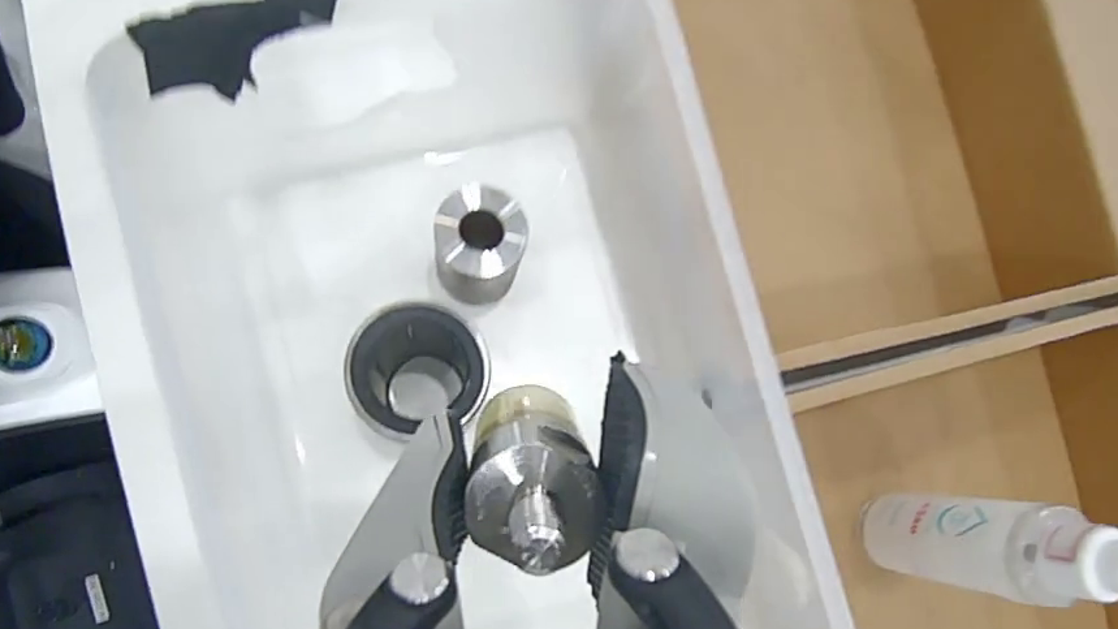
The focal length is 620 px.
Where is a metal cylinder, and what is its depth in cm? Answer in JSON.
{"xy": [480, 232], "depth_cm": 25.0}
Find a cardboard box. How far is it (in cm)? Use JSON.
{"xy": [961, 46], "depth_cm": 32.3}
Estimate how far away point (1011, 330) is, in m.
0.264
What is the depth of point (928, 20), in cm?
33.7
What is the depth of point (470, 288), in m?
0.271
